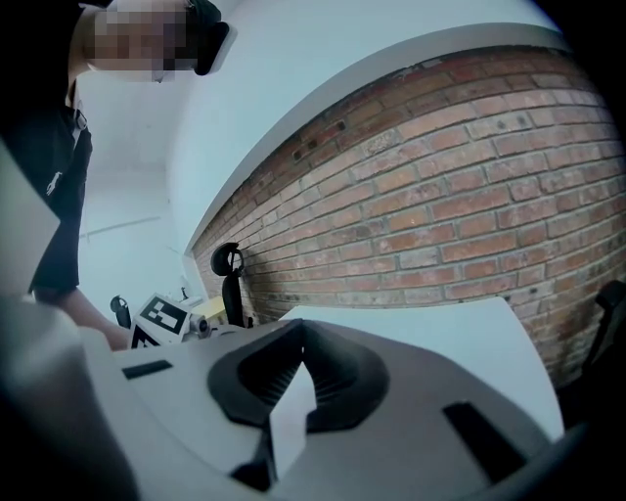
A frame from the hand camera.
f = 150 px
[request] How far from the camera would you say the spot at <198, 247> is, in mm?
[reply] about 1515 millimeters
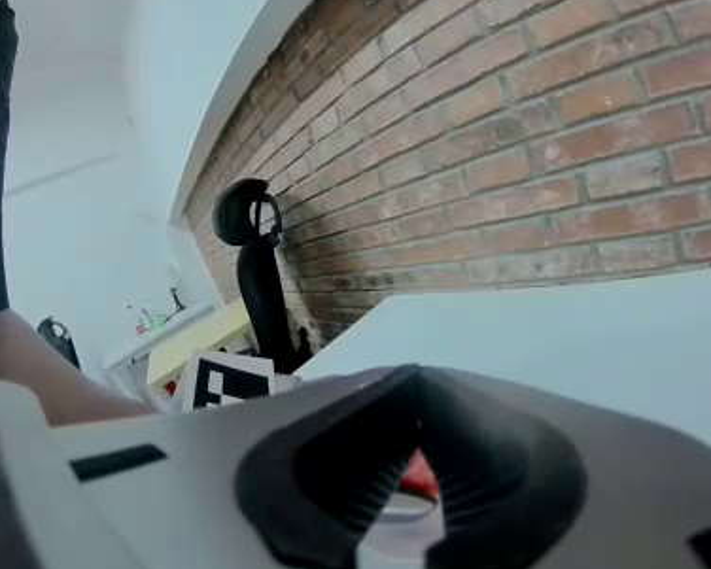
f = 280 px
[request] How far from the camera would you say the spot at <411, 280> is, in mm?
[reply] about 639 millimeters
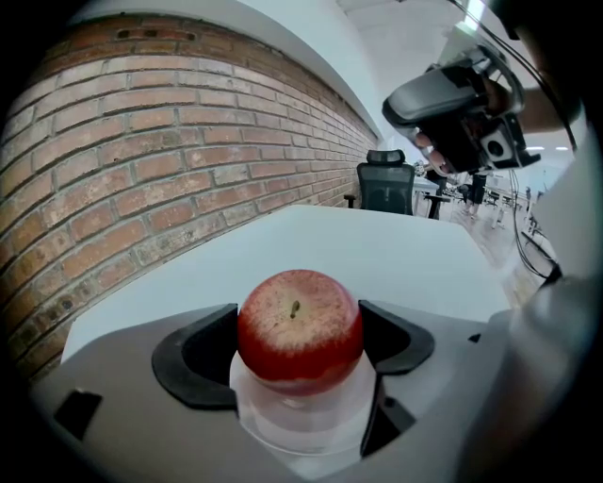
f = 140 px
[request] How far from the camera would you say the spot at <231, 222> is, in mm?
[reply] about 387 millimeters
